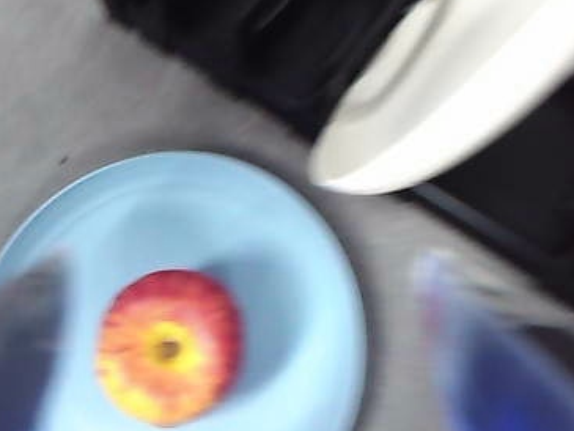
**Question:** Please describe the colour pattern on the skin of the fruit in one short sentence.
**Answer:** The skin is mottled red and yellow, with yellow around the central hollow.

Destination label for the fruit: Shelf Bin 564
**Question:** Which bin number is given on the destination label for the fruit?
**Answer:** Bin 564

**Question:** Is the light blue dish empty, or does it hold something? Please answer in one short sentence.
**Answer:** The light blue dish is holding a piece of fruit.

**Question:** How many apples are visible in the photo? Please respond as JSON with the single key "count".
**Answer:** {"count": 1}

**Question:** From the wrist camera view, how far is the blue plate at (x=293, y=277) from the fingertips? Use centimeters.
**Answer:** 25.0

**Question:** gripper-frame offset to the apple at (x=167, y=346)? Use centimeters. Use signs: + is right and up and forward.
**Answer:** -3.6, -12.8, 14.0

